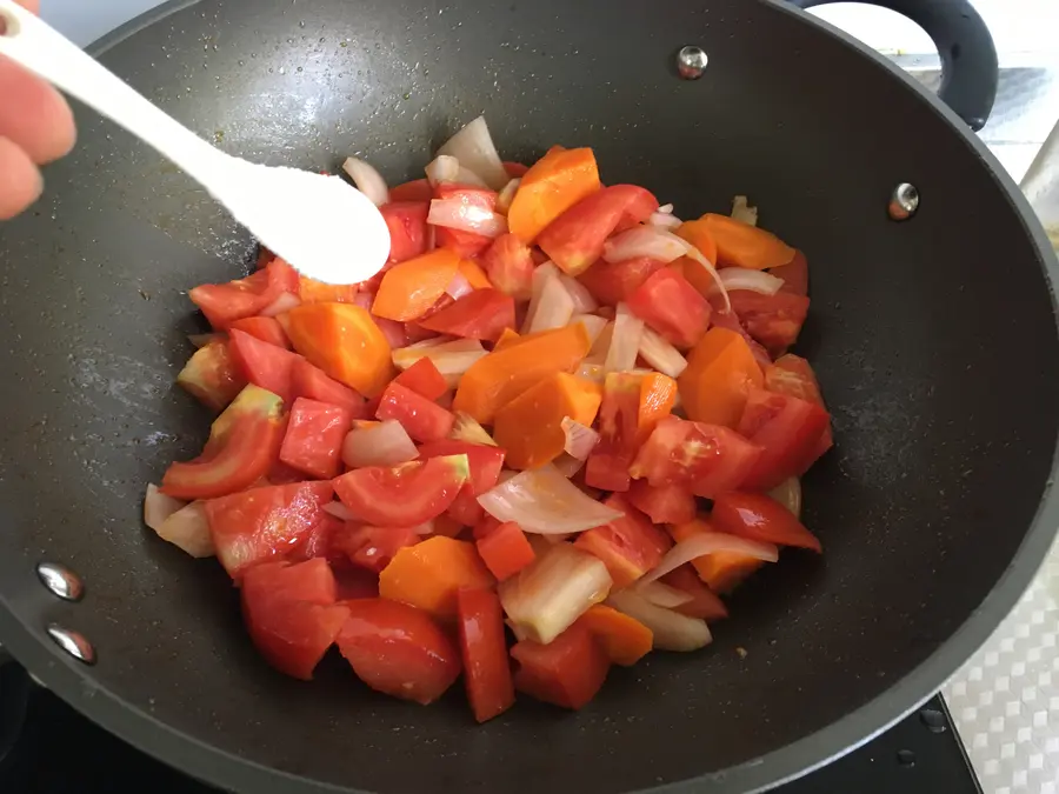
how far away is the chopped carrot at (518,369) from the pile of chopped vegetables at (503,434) 2.1 cm.
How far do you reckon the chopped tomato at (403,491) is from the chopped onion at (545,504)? 4.4 cm.
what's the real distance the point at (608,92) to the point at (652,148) 2.6 cm.
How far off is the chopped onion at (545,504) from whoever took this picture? 38.5 cm.
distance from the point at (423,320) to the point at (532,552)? 9.7 cm.
